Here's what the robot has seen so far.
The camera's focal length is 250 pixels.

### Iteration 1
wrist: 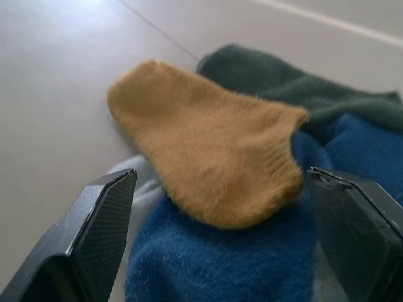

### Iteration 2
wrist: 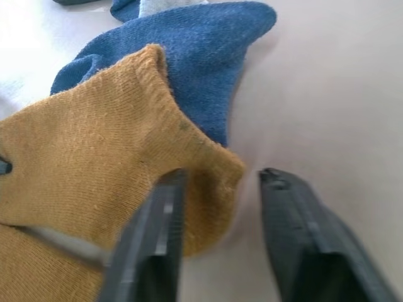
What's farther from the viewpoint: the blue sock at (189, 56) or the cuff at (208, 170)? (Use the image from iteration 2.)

The blue sock is farther.


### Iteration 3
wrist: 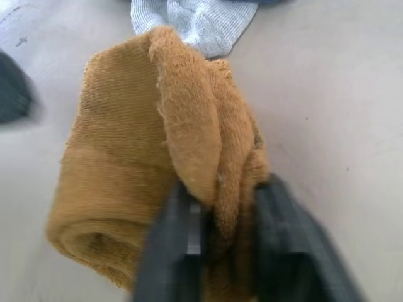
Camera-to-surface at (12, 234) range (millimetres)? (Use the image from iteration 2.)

Close to 133 mm.

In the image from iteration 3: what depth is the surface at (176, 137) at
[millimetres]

Depth: 71 mm.

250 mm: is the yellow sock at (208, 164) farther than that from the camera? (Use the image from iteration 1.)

no

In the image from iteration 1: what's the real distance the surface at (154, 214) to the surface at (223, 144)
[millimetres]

About 49 mm apart.

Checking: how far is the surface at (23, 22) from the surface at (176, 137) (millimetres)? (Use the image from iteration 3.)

The distance is about 190 mm.

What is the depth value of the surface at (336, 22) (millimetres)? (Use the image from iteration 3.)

The depth is 135 mm.

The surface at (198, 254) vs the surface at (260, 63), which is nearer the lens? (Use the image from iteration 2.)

The nearer one is the surface at (198, 254).

